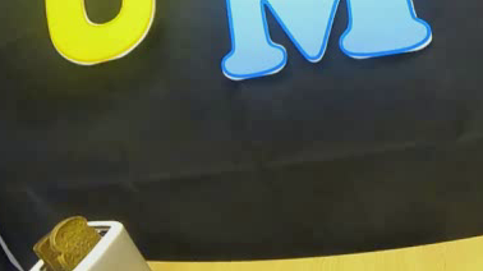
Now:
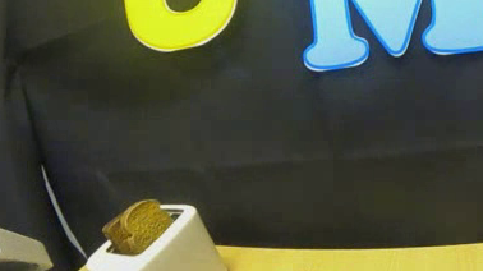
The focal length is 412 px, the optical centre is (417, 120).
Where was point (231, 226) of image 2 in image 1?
[159, 241]
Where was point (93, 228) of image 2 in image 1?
[25, 247]
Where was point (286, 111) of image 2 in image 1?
[206, 121]
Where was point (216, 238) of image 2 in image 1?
[145, 253]
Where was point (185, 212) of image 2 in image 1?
[112, 229]
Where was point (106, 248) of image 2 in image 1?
[39, 267]
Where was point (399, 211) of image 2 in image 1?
[324, 218]
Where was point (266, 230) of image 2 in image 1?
[193, 244]
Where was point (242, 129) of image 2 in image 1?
[164, 141]
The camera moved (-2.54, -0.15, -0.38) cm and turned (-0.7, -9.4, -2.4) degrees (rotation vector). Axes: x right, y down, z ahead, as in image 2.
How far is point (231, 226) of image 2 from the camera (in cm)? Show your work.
Same point in image 1: (159, 241)
Lens distortion: too large to triangulate
Depth by eye ≈ 83.2 cm
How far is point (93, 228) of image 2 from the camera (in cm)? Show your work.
Same point in image 1: (25, 247)
Lens distortion: too large to triangulate
Depth by eye ≈ 87.7 cm
